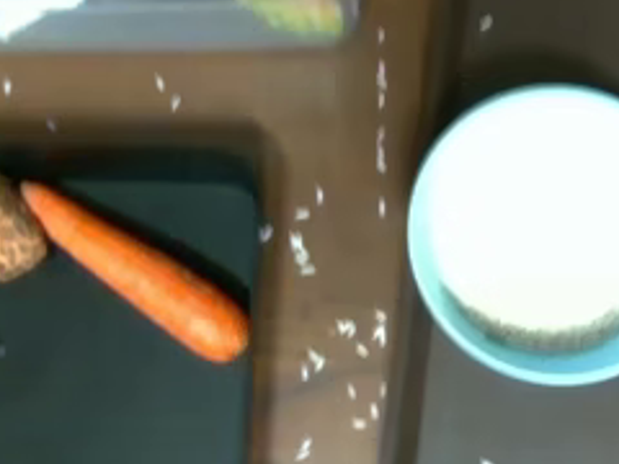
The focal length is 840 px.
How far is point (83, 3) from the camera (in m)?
0.364
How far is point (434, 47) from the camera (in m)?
0.412
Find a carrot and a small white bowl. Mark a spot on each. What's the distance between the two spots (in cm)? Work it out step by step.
Carrot: pixel (171, 295), depth ~ 37.0 cm
Small white bowl: pixel (532, 122), depth ~ 36.1 cm
Gap across the image ~ 17.4 cm
Depth gap = 37.0 - 36.1 = 0.9 cm
Total distance = sqrt(gap across the image**2 + depth gap**2) = sqrt(17.4**2 + 0.9**2) = 17.4 cm
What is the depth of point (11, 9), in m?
0.370
